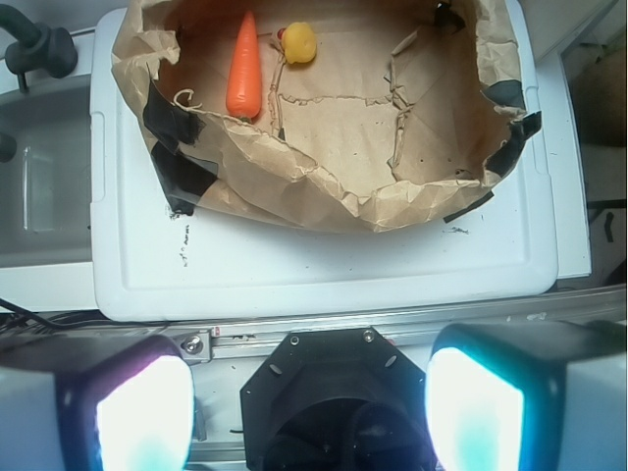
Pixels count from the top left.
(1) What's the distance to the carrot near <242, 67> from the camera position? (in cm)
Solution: 26.2 cm from the camera.
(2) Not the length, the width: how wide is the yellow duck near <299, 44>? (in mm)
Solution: That'd be about 31 mm.
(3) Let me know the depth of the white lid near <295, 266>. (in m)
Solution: 0.281 m from the camera.
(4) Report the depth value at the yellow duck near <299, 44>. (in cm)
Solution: Roughly 26.8 cm from the viewpoint.
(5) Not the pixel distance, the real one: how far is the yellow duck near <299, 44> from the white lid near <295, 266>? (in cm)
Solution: Best guess: 18.9 cm.
